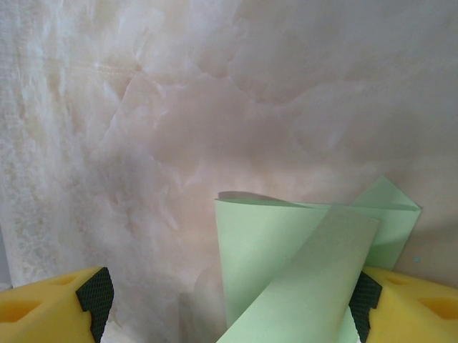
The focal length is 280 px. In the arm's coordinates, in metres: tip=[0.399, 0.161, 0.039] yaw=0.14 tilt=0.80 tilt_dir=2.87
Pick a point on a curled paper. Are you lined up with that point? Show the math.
Curled paper: at (286, 250)
Spot straight below the gripper: (279, 253)
Gap right in the image: about 0.003 m
Gap up in the image: about 0.003 m
Image right, in the arm's axes = (cos(yaw), sin(yaw)) = (cos(0.14), sin(0.14)) = (0.990, 0.140)
Image up, in the arm's axes = (-sin(yaw), cos(yaw)) = (-0.140, 0.990)
Move = gap right * image right + gap up * image up = 0.003 * (0.990, 0.140) + 0.003 * (-0.140, 0.990) = (0.003, 0.003) m
Target = tip + move = (0.399, 0.161) + (0.003, 0.003) = (0.402, 0.164) m
Distance to move = sqrt(0.003^2 + 0.003^2) = 0.004 m
Lined up (within 0.02 m)? 0.004 < 0.02, so yes
